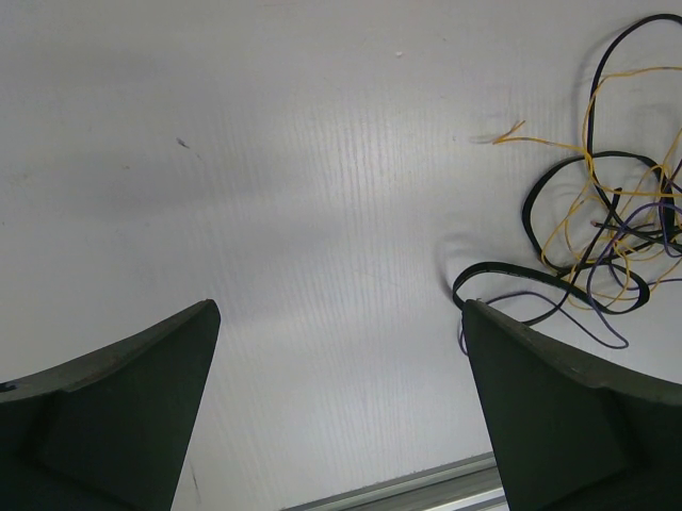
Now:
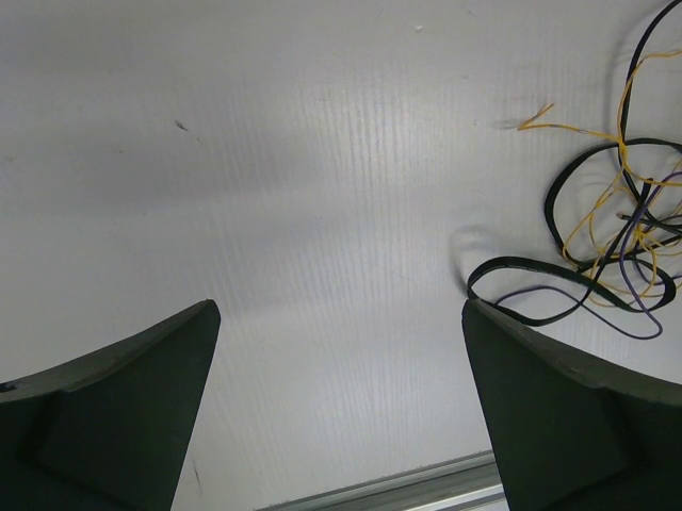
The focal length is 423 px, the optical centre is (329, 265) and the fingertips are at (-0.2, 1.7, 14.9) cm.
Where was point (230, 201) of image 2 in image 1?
[228, 212]
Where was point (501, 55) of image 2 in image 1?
[475, 77]
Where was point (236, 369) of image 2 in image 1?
[233, 374]
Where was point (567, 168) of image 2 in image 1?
[542, 179]
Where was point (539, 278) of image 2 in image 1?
[520, 283]
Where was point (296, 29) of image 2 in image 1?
[288, 56]
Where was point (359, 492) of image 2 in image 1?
[357, 499]
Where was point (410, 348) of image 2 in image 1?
[400, 352]
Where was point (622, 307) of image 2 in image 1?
[600, 309]
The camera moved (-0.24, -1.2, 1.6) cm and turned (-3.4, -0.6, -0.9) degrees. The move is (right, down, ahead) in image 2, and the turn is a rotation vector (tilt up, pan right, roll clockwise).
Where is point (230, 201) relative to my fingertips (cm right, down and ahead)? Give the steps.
Match in image 1: (228, 212)
Lens distortion: small
With the camera's turn undone = (228, 212) rotated by (3.4, 0.6, 0.9) degrees = (233, 185)
Parallax in y = 185 − 201 = -16 px
Pixels from centre = 185 − 265 = -80 px
Depth = (focal length × move down − pixels from centre × move ahead) / parallax = (423 × (-1.2) − (-80) × 1.6) / (-16) = (-507.6 − (-128)) / (-16) = -379.6 / (-16) = 23.7 cm
Right of the camera = (x − centre x) × depth / focal length = (230 − 329) × 23.7 / 423 = -5.5 cm
Down from the camera = (y − centre y) × depth / focal length = (201 − 265) × 23.7 / 423 = -3.6 cm
Offset = (right, down, depth) − fingertips = (-5.5, -3.6, 23.7) − (-0.2, 1.7, 14.9) = (-5.3, -5.3, 8.8) cm
Would closing now pinch that exact spot? no
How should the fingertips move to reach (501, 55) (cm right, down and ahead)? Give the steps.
Match in image 1: (475, 77)
Lens distortion: too large to triangulate
Depth ≈ 23.5 cm
Right of the camera ≈ 9.9 cm
Down from the camera ≈ -12.0 cm
Offset = (right, down, depth) − fingertips = (9.9, -12.0, 23.5) − (-0.2, 1.7, 14.9) = (10.1, -13.7, 8.6) cm
Would closing now pinch that exact spot? no
